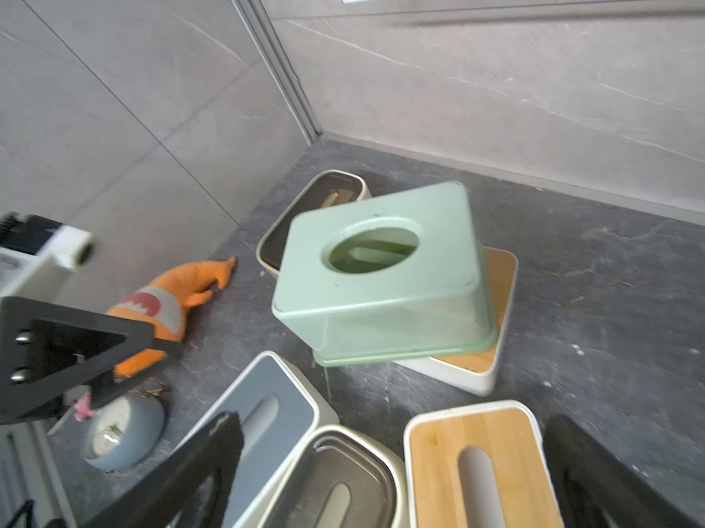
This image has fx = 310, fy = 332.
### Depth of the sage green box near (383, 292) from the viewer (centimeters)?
23.8

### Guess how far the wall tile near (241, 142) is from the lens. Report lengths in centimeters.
67.1

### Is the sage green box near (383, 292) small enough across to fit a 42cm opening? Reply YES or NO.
YES

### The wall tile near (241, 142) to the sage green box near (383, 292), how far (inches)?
23.4

